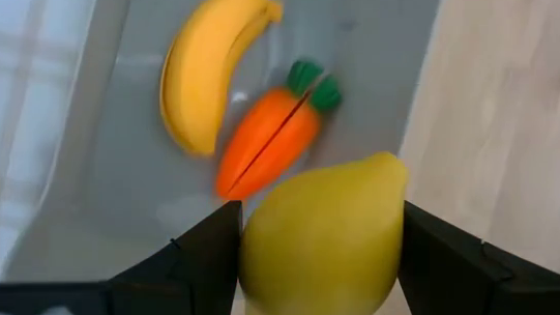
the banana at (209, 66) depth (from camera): 0.16 m
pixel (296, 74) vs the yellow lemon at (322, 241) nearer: the yellow lemon at (322, 241)
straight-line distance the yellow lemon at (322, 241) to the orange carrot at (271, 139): 0.11 m
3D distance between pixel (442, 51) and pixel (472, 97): 0.05 m
